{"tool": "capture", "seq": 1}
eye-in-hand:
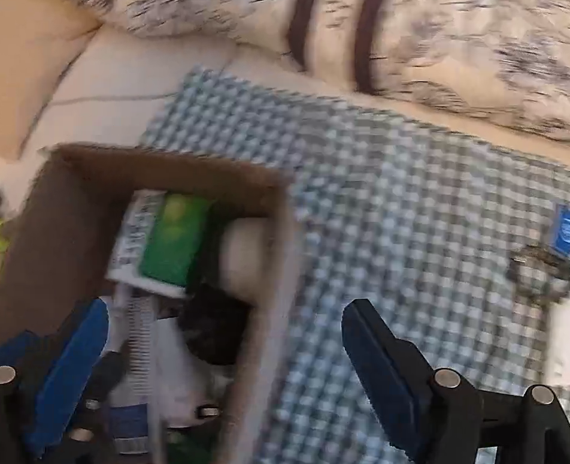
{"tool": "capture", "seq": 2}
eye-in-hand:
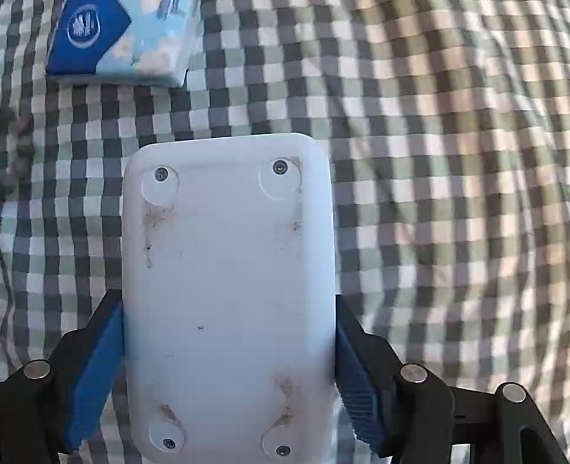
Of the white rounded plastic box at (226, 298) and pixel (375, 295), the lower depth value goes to the white rounded plastic box at (226, 298).
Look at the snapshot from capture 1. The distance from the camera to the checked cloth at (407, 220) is 29.3 cm.
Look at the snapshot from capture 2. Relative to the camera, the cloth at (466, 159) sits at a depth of 15.9 cm.
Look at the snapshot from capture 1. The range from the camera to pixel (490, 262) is 27.9 cm.
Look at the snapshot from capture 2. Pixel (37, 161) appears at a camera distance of 16.6 cm.
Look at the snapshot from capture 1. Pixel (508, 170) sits 29.9 cm from the camera.
